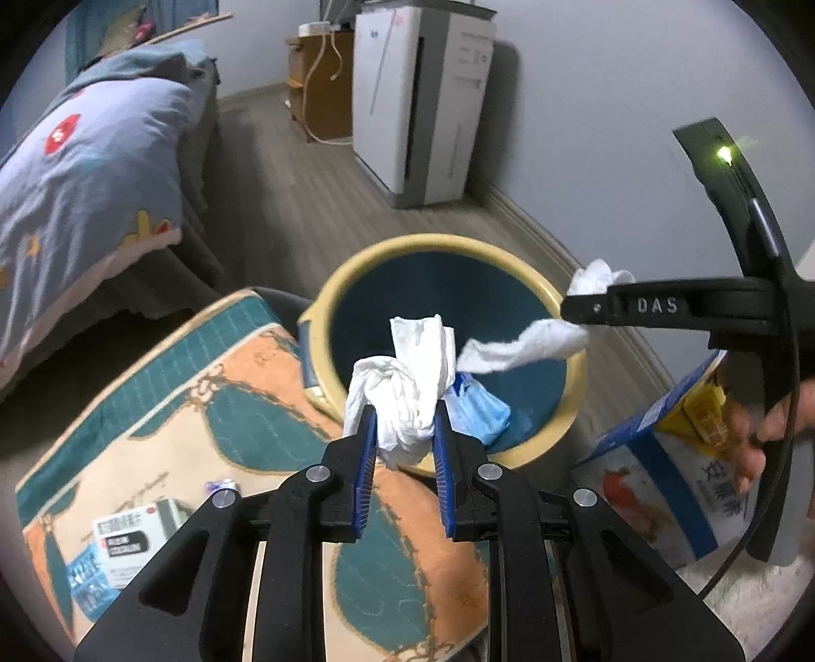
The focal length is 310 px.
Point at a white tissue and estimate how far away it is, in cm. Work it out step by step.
Location: (406, 387)
Edge pixels: (353, 370), (437, 400)
Apparent size = √((437 − 353)² + (400 − 370)²) = 89 px
Real size ≈ 4.0 cm
Distance from the camera = focal length × real size / apparent size = 310 × 4.0 / 89 = 13.9 cm
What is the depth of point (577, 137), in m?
0.501
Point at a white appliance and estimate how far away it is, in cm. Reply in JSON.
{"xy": [420, 115], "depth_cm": 60.4}
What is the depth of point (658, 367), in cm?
50.7
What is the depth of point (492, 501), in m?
0.071
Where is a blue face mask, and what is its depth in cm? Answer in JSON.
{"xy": [477, 412], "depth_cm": 39.8}
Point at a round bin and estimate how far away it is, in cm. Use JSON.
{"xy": [485, 293], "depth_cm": 37.6}
